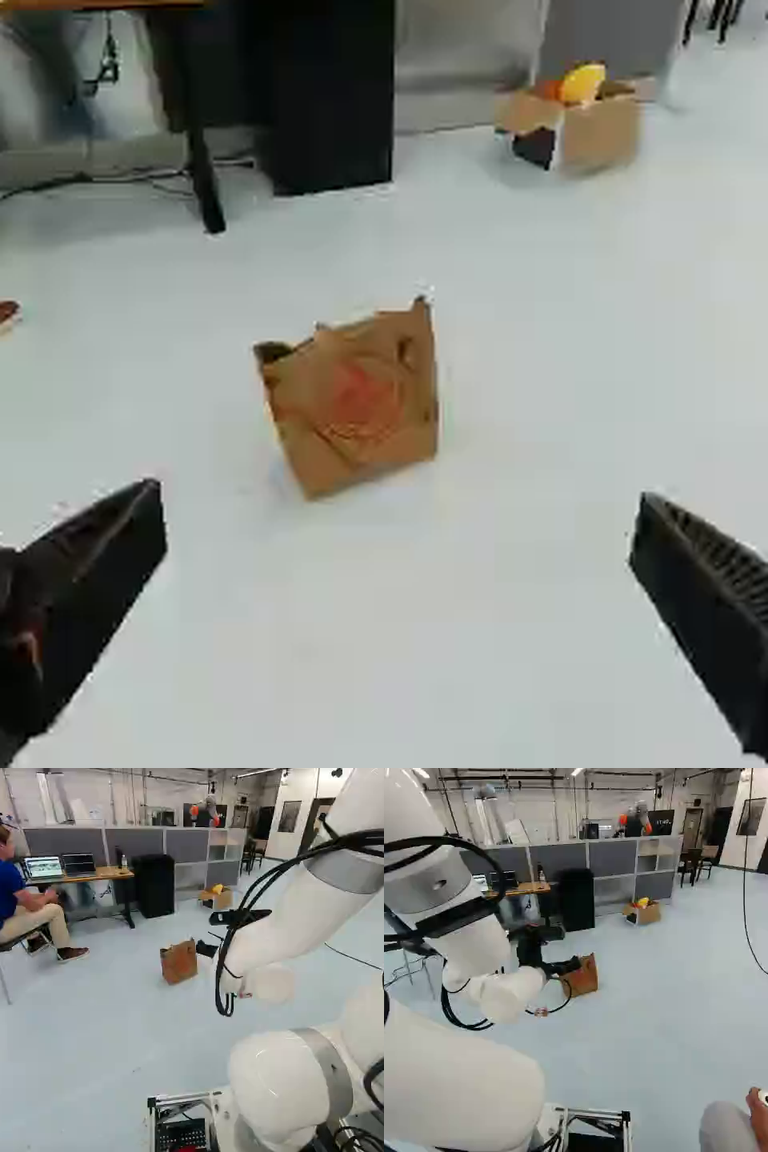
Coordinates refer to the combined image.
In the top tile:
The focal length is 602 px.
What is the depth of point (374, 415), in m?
1.125
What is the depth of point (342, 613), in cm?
98.9
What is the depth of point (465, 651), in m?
0.936
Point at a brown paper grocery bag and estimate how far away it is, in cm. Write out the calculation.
Location: (352, 397)
Opposite edges: (275, 426), (435, 379)
Apparent size = sqrt((435 - 275)**2 + (426 - 379)**2) = 167 px
True size ~ 31.1 cm
Depth = focal length * true size / apparent size = 602 * 31.1 / 167 = 112.1 cm
